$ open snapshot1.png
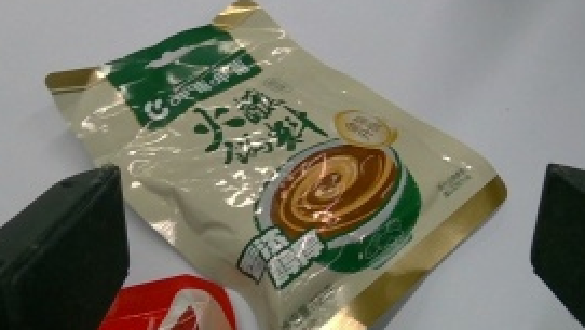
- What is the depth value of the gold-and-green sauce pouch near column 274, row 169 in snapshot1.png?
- Somewhere near 0.195 m.
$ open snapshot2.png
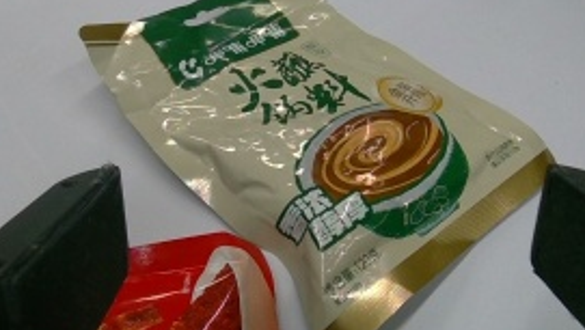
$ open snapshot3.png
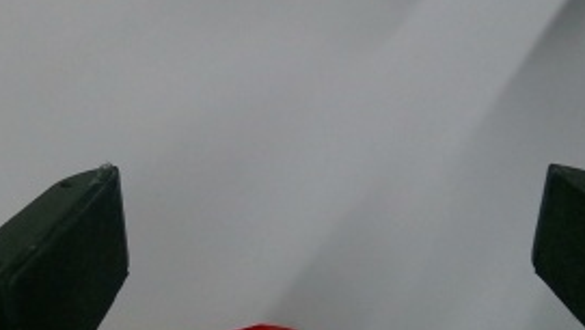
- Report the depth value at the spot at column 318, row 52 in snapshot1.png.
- That's 0.263 m.
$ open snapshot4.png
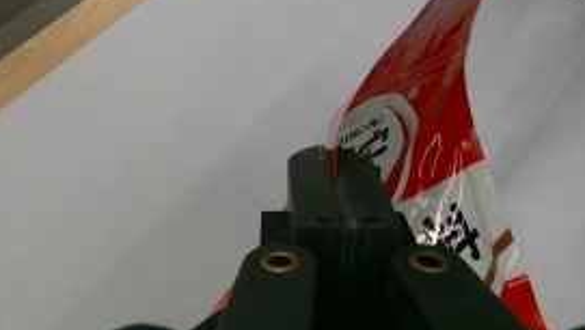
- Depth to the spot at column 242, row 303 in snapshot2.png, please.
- Estimated at 0.145 m.
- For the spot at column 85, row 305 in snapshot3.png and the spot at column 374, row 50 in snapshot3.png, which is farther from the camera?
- Probably the spot at column 374, row 50 in snapshot3.png.
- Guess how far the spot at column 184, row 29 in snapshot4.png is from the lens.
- 0.410 m or so.
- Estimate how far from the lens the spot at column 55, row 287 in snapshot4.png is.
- It's 0.293 m away.
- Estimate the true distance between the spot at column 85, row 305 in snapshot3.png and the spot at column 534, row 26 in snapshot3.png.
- ~0.223 m
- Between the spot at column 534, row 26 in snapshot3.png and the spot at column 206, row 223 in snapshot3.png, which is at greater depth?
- The spot at column 534, row 26 in snapshot3.png, I'd say.
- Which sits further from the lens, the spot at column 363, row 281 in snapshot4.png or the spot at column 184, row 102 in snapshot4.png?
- Probably the spot at column 184, row 102 in snapshot4.png.
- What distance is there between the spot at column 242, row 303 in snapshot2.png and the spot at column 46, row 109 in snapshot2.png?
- Close to 0.142 m.
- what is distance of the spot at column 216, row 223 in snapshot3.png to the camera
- About 0.177 m.
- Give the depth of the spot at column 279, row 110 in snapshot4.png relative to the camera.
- Roughly 0.349 m from the viewpoint.
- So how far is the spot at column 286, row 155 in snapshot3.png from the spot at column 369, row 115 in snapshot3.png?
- Close to 0.040 m.
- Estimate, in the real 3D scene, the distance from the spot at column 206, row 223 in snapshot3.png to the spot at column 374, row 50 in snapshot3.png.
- I get 0.113 m.
